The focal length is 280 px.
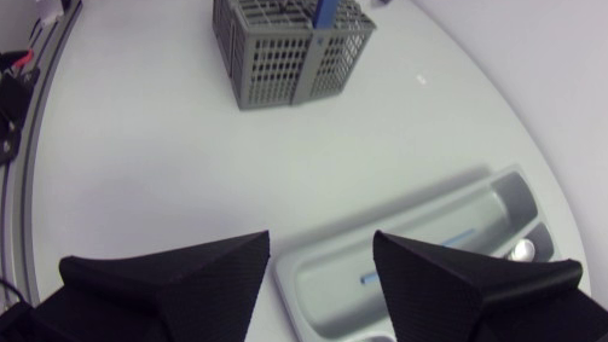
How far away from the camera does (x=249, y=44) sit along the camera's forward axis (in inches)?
8.99

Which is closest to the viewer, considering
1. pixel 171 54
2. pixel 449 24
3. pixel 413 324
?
pixel 413 324

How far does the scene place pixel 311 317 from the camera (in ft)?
0.72

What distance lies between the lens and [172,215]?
240 millimetres

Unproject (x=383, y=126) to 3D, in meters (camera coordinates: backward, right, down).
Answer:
(-0.356, 0.107, -0.060)

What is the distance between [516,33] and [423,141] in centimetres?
42.4

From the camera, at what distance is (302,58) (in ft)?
0.87

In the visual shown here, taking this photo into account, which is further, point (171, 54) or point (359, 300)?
point (171, 54)

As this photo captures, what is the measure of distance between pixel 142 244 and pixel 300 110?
9.36 inches

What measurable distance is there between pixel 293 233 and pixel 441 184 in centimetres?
20.9

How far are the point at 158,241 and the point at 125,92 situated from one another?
20.5cm

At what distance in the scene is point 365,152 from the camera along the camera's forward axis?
32.6 centimetres

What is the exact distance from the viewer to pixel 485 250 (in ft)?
0.89

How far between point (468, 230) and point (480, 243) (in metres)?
0.03

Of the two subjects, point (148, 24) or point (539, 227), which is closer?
point (539, 227)

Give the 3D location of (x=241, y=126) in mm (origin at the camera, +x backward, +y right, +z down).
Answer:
(-307, -72, -51)

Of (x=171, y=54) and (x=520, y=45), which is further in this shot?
(x=520, y=45)

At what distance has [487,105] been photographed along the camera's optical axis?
46.4 centimetres

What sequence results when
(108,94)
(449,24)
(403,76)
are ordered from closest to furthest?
(108,94)
(403,76)
(449,24)

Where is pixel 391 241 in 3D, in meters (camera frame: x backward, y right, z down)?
(-0.098, 0.033, 0.027)

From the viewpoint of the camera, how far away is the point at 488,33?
498mm

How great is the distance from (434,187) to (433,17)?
1.928 feet

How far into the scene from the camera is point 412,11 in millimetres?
614
